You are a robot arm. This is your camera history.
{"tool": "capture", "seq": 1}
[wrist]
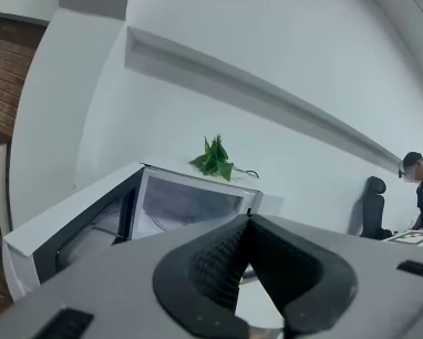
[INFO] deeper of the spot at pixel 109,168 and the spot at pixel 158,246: The spot at pixel 109,168.
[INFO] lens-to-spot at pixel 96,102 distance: 62.9 cm.
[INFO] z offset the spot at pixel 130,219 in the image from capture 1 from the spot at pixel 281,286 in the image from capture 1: 33.7 cm.
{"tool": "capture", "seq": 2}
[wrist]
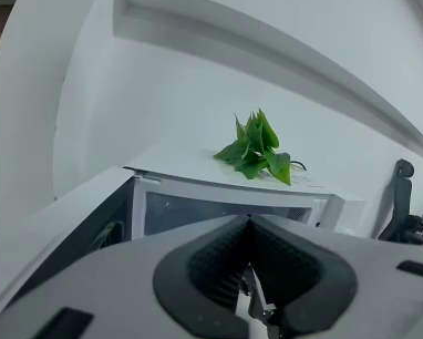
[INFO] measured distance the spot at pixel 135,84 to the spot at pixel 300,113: 71.3 cm.
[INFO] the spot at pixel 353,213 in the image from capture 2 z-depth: 25.0 cm.
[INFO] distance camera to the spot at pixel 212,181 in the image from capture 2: 23.2 cm.
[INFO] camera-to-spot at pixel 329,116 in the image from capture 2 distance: 69.6 cm.
